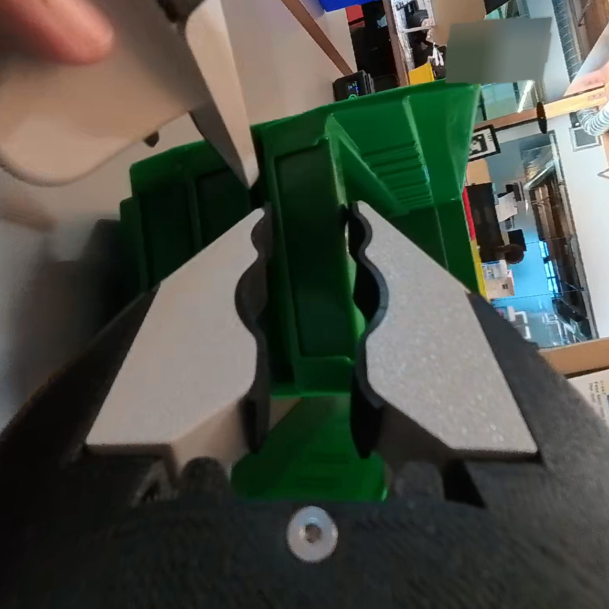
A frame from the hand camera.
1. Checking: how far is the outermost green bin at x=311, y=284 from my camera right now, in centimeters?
About 14.1 centimeters from the camera.
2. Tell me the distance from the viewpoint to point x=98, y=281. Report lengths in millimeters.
Somewhere near 193 millimeters.
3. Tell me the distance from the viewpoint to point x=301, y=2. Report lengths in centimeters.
Roughly 49.3 centimeters from the viewpoint.
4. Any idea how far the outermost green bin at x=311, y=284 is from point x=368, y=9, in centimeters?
About 214.1 centimeters apart.
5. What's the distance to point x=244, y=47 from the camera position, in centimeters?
I'd estimate 34.6 centimeters.
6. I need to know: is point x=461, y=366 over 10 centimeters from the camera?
No.
